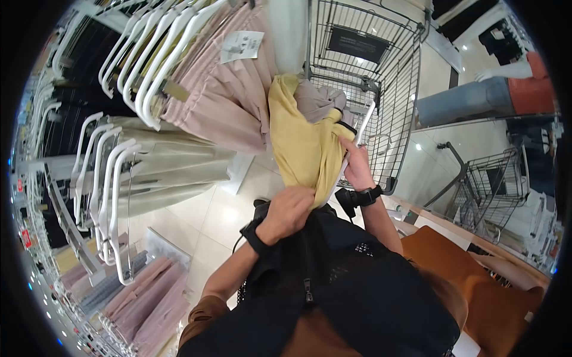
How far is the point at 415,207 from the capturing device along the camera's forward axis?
1271 mm

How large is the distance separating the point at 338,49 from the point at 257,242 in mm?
854

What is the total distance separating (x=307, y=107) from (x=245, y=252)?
424 millimetres

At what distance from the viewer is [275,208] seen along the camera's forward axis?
0.349 m

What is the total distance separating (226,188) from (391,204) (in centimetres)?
137.2

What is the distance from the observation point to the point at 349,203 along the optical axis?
0.400 metres

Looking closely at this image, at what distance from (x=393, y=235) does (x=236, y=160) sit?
1.194 m

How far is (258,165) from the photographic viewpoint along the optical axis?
1.355 m

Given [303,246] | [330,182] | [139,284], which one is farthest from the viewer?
[139,284]

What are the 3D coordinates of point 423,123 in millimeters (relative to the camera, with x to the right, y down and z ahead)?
(1121, -475, 1179)

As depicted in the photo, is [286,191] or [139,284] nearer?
[286,191]

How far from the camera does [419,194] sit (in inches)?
51.10

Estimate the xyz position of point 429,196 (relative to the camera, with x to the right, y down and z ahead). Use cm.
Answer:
(125.1, 14.8, 129.6)

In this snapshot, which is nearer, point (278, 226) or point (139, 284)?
point (278, 226)

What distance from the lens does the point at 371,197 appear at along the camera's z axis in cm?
36.6

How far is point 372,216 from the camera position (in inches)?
14.52

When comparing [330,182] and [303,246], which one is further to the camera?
[330,182]

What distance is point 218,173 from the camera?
119.1 cm

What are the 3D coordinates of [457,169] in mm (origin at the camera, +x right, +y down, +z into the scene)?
(1648, -103, 1237)

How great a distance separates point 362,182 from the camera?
1.226 feet

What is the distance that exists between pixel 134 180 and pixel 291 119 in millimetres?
529

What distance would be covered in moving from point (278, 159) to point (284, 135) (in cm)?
6.5

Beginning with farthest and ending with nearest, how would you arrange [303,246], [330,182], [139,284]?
[139,284] > [330,182] > [303,246]
